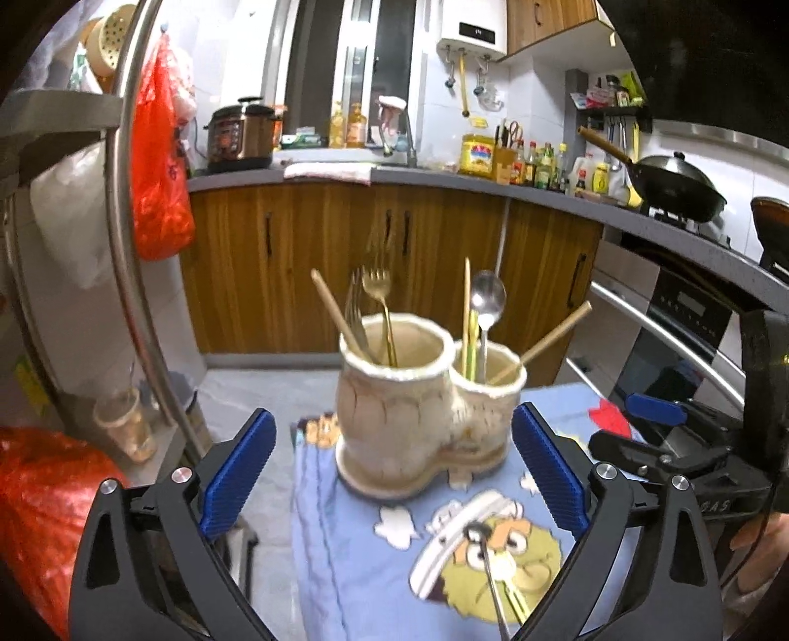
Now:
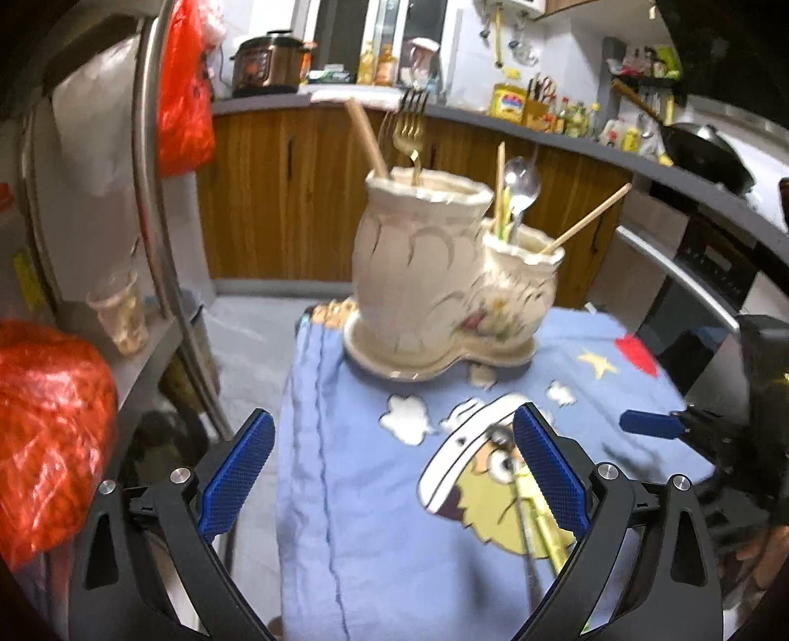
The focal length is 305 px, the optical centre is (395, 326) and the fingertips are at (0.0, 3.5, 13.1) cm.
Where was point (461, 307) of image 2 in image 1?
[434, 443]
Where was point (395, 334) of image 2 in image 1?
[379, 468]
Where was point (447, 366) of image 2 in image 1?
[427, 481]
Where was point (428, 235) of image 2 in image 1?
[399, 403]
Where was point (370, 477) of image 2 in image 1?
[370, 576]
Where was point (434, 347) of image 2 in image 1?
[413, 472]
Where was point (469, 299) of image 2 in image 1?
[441, 436]
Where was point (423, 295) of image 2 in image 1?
[399, 443]
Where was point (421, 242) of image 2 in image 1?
[393, 409]
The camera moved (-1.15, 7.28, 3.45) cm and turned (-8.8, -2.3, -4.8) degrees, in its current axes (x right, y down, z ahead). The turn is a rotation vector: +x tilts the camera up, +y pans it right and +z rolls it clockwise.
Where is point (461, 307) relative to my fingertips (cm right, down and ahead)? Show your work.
Same point in image 1: (434, 443)
Lens distortion: too large to triangulate
Depth by eye ~ 20.1 cm
Right of the camera ~ 4.5 cm
Down from the camera ~ -1.2 cm
From the fingertips = (right, down, depth) - fingertips = (4.5, -1.2, 20.1) - (0.0, 3.5, 13.1) = (4.5, -4.7, 7.0) cm
Between the fingers? no
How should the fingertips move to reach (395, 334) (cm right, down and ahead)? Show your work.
Same point in image 1: (379, 468)
Lens distortion: too large to triangulate
Depth by eye ~ 21.1 cm
Right of the camera = (x - centre x) * depth / focal length = (395 - 395) * 21.1 / 305 = 0.0 cm
Down from the camera = (y - centre y) * depth / focal length = (334 - 326) * 21.1 / 305 = 0.6 cm
From the fingertips = (right, down, depth) - fingertips = (0.0, 0.6, 21.1) - (0.0, 3.5, 13.1) = (0.0, -2.9, 8.0) cm
Between the fingers? no
